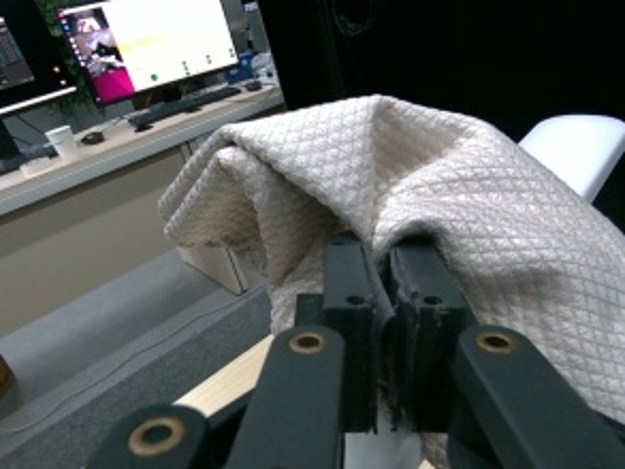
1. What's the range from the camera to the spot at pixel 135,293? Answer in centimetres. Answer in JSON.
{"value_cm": 220.8}
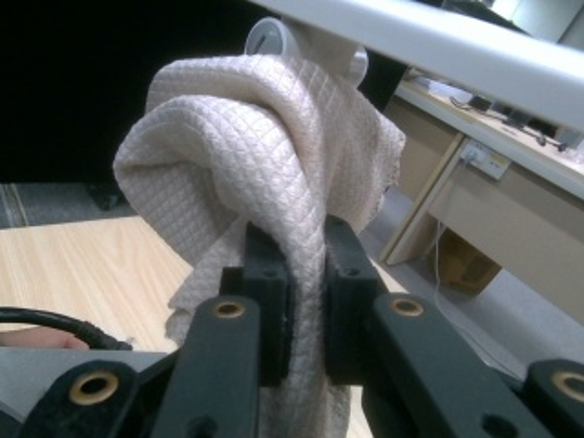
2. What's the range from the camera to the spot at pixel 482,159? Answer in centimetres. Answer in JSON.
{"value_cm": 156.7}
